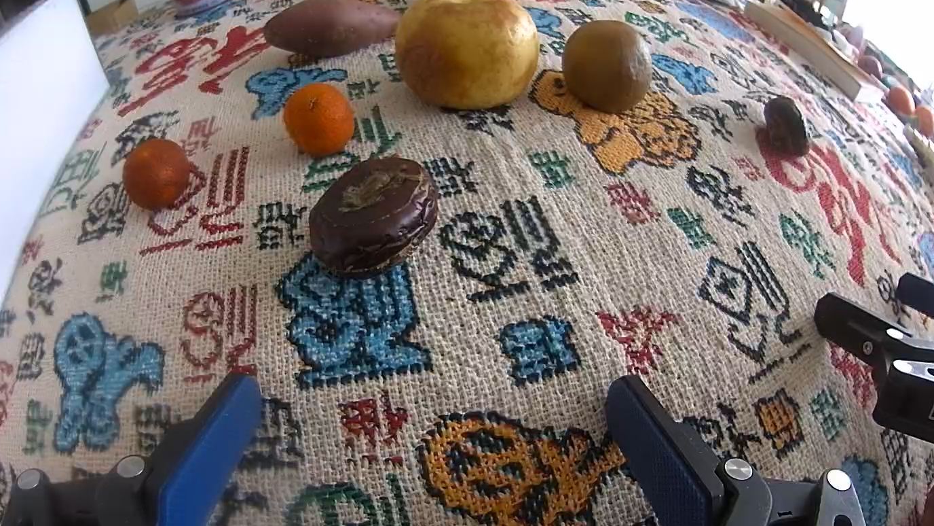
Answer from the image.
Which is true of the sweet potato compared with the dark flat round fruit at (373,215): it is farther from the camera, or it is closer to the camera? farther
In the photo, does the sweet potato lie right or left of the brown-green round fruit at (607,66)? left
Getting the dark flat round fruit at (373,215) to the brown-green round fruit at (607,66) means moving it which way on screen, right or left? right
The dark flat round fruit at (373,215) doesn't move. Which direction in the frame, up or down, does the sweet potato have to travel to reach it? down
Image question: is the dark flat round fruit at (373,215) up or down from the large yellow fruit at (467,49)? down
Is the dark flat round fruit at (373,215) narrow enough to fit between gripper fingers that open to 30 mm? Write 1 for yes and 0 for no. 0
